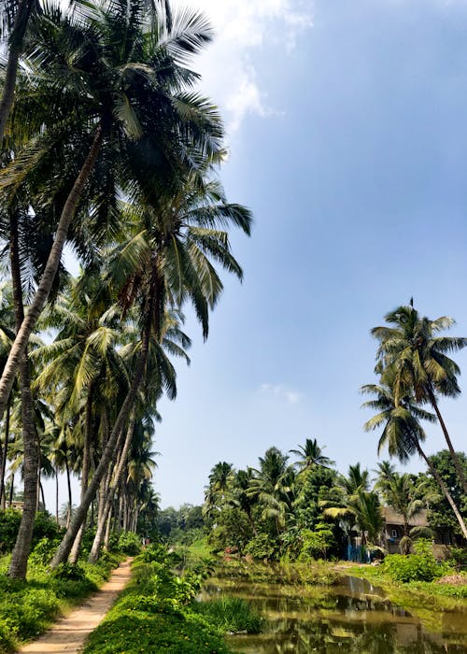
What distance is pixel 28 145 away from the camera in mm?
10430

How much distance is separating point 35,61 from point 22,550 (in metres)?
11.5

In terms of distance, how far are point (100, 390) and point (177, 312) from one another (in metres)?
6.26

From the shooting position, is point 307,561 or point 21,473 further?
point 21,473

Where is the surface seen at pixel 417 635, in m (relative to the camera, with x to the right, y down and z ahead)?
(5.38, 9.05, 12.59)

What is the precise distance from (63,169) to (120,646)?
10.6 meters

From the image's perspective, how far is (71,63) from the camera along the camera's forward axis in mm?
9742

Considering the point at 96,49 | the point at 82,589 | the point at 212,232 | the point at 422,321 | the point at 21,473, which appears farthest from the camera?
the point at 21,473

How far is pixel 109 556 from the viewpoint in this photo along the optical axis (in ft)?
76.7

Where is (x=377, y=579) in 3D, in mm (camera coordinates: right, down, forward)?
(8561, 14988, 25484)

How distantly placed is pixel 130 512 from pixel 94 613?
149 ft

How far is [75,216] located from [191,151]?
13.0 ft

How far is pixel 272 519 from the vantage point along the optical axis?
134ft

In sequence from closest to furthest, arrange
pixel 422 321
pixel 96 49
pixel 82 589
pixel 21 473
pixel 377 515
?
1. pixel 96 49
2. pixel 82 589
3. pixel 422 321
4. pixel 377 515
5. pixel 21 473

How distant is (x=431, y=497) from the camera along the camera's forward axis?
35.4 m

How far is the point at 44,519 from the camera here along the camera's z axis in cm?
2525

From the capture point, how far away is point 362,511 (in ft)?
107

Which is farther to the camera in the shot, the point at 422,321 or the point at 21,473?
the point at 21,473

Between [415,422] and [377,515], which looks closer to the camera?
[415,422]

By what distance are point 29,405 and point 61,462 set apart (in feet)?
92.0

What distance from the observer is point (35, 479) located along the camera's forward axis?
1078 cm

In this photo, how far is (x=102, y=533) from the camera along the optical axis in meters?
20.3

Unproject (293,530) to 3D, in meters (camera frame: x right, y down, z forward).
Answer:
(5.20, 17.54, 37.09)
